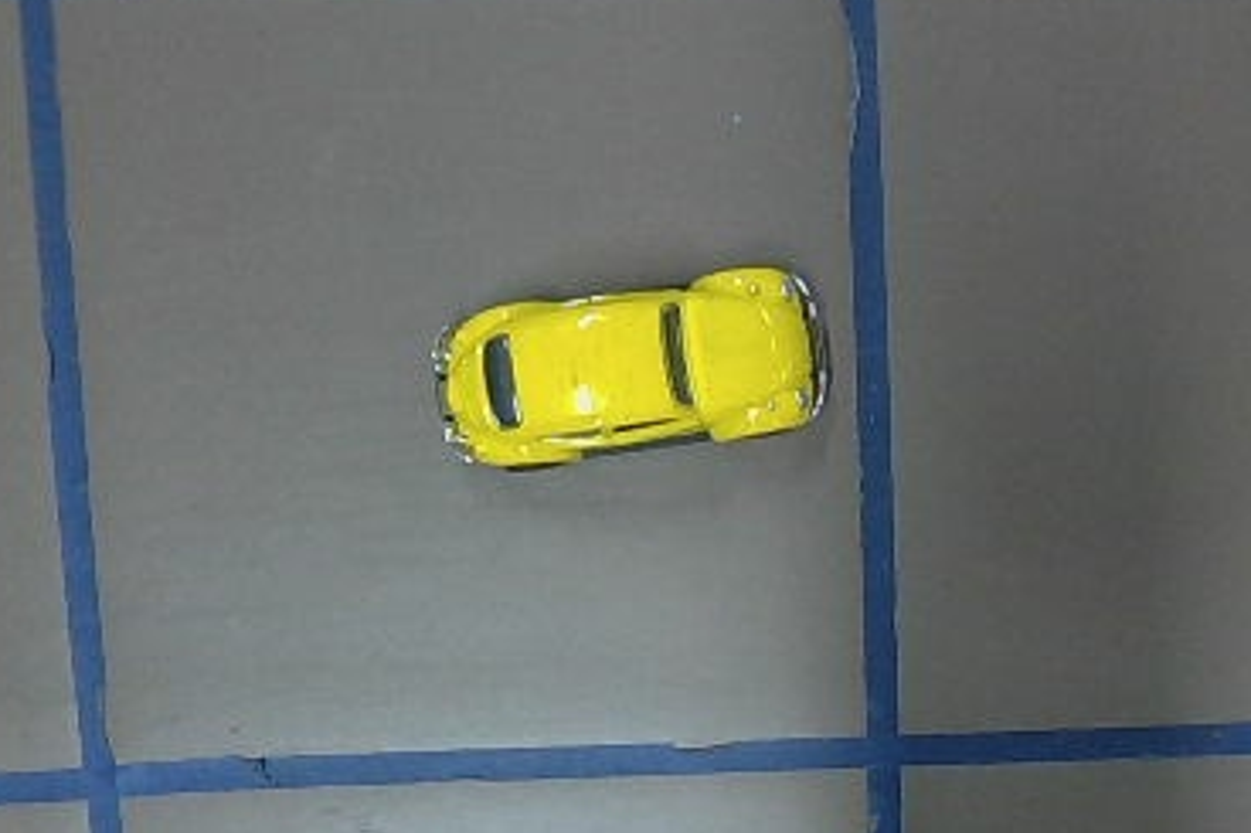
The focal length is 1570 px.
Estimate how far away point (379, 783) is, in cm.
48.6
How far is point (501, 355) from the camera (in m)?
0.444
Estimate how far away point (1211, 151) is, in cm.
46.3
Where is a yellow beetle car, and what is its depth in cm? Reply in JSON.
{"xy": [545, 382], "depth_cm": 44.3}
